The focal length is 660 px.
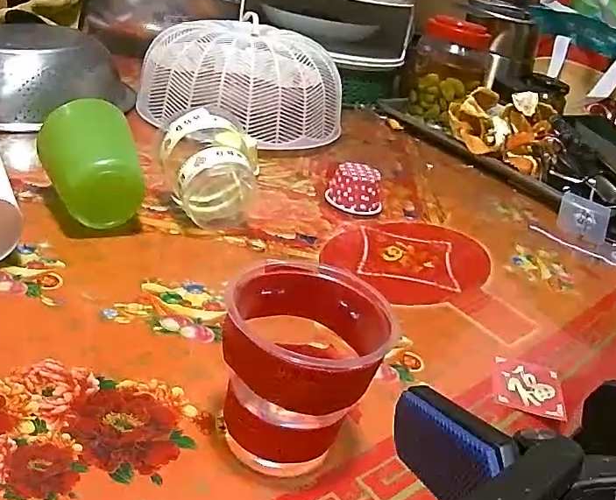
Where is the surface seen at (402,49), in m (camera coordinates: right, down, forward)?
(0.134, -0.268, 0.850)

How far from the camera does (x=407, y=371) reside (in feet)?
1.23

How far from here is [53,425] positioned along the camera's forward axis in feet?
0.91

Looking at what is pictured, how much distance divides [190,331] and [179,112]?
311 millimetres

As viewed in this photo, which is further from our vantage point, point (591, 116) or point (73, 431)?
point (591, 116)

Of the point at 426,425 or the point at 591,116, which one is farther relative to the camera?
the point at 591,116

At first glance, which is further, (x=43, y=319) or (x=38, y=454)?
(x=43, y=319)

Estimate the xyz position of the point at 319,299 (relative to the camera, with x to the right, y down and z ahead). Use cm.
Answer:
(0.5, 2.3, 30.3)

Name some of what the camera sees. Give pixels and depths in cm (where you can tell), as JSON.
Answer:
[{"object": "cluttered tray", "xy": [533, 139], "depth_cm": 69.9}, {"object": "green cup", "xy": [92, 163], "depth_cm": 40.5}, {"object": "red band", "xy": [300, 367]}, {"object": "steel colander", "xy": [20, 78], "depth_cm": 57.3}, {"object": "clear jar", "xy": [210, 165]}, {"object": "white mesh food cover", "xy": [241, 85]}]

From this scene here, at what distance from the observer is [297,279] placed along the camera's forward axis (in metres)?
0.30

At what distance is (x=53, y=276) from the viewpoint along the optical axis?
0.38 m

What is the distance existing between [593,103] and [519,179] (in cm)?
48.3

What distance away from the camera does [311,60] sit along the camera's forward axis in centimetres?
63.6

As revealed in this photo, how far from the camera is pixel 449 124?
767 millimetres

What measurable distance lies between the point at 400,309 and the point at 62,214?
0.810 feet

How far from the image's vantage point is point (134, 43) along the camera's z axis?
84.3 centimetres

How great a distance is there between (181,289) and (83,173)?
0.10 m

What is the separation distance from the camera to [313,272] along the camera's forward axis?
30.1 centimetres
